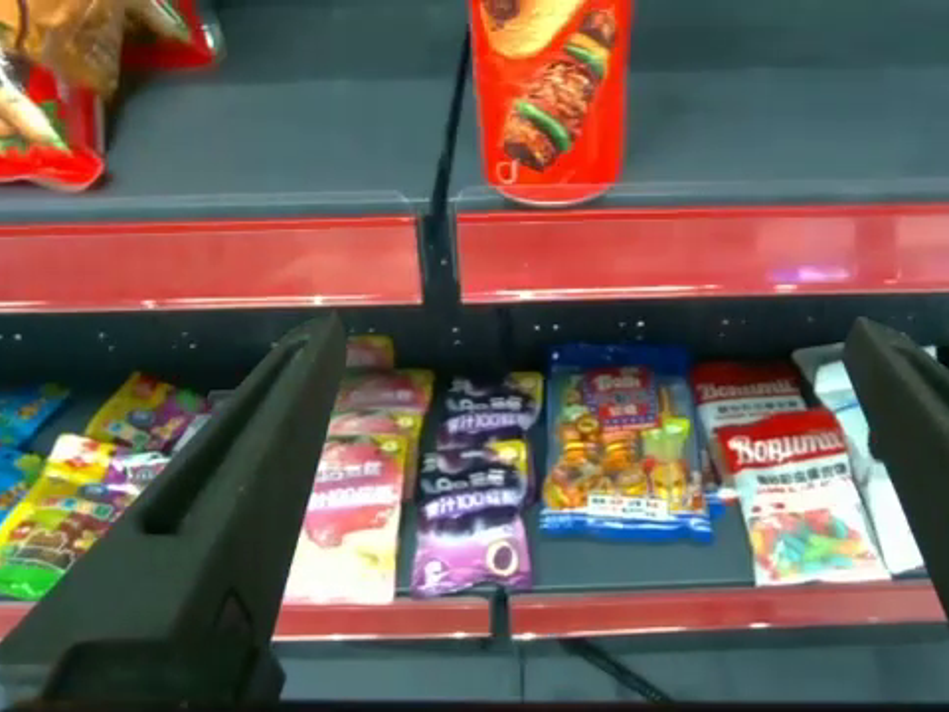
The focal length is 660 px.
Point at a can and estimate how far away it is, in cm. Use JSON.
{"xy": [548, 42], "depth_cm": 23.9}
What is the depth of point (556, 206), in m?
0.287
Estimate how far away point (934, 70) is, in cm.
38.5
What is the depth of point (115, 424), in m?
0.717
